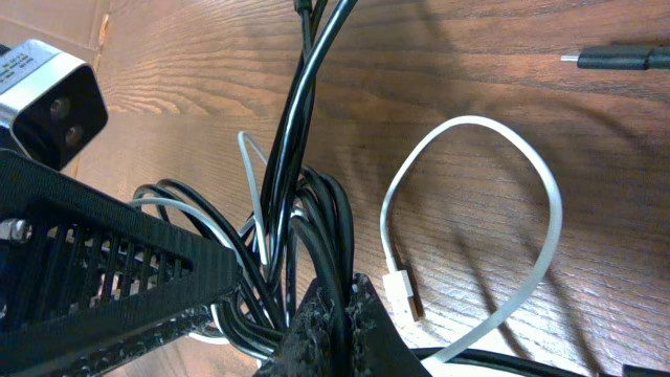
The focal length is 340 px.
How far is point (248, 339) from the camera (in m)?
0.12
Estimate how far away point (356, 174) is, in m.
0.21
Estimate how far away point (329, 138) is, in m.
0.23
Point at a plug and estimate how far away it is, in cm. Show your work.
Location: (396, 281)
Endpoints: (393, 273), (408, 323)
Span in the image = √((408 - 393)² + (323 - 273)²) = 52 px
Physical span ≈ 2.6 cm
Distance from the camera = focal length × physical span / span in the image = 340 × 2.6 / 52 = 17.0 cm
